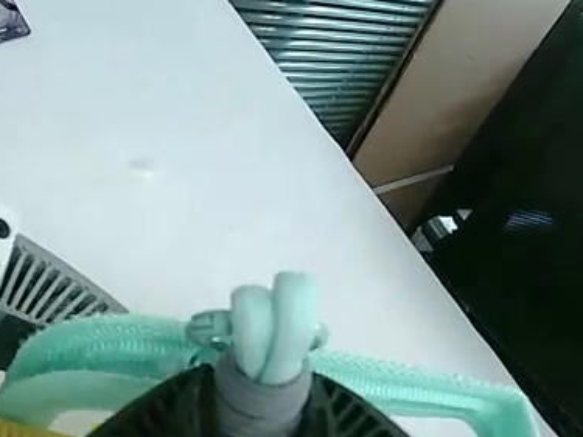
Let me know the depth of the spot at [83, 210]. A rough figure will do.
around 443 millimetres
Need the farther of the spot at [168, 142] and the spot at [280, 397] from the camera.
the spot at [168, 142]
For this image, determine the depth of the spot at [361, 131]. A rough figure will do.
around 1481 millimetres
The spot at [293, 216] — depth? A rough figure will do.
around 545 millimetres
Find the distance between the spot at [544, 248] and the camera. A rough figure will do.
around 661 millimetres
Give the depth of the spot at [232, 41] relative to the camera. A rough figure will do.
around 681 millimetres
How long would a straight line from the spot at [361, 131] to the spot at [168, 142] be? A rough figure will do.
around 985 millimetres
